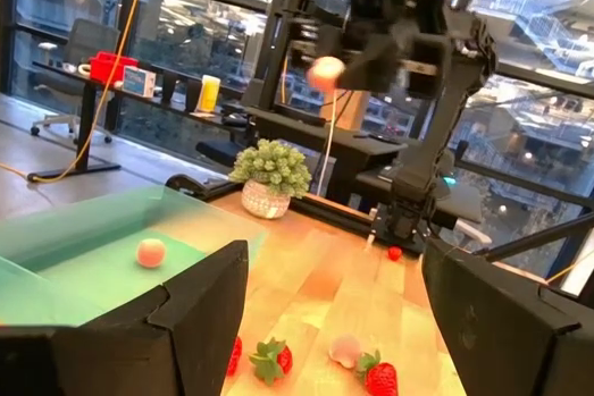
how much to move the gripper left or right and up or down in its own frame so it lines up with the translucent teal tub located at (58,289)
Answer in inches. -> Left 7.7 inches / down 4.3 inches
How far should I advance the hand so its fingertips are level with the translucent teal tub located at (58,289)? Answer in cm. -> ~14.2 centimeters
